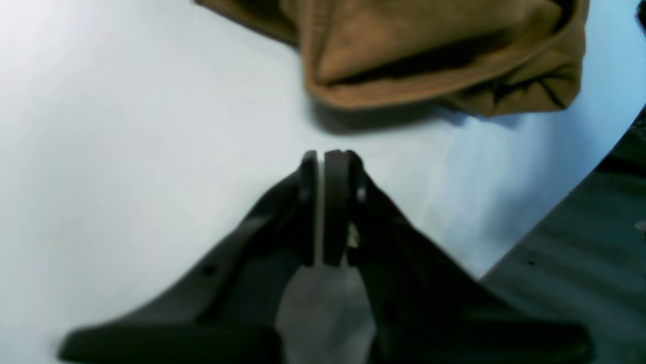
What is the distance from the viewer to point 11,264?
0.280 ft

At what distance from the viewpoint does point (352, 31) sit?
108mm

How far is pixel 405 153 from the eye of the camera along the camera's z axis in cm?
15.7

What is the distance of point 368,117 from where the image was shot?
0.458ft

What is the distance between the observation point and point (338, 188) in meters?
0.094

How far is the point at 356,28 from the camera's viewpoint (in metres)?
0.108

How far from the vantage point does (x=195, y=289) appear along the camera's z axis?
56 millimetres
